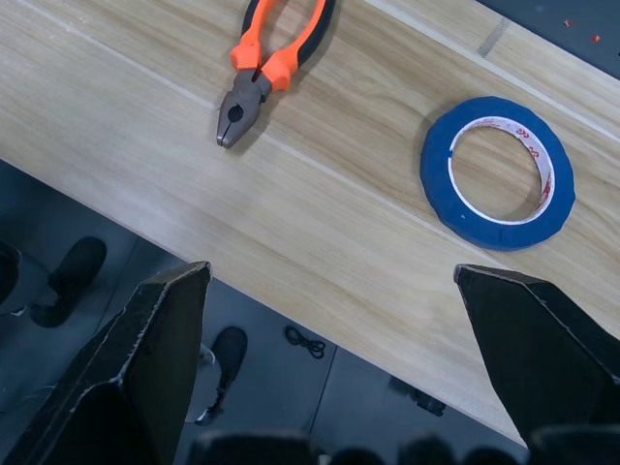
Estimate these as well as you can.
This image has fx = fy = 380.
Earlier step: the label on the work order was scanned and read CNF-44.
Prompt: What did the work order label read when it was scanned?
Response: CNF-44

Prompt: Looking at this photo, what's the depth of the orange-and-black pliers at column 266, row 68?
Response: 0.237 m

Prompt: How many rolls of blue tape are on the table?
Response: There is one roll of blue tape on the table.

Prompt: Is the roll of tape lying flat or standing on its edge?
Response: The roll of tape is lying flat on the table.

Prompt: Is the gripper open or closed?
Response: It is open.

Prompt: quick q: the spot at column 311, row 378 farther from cam than the spot at column 581, row 243?
Response: Yes

Prompt: Is it the spot at column 353, row 89 or the spot at column 604, row 22 that's farther from the camera?
Response: The spot at column 604, row 22

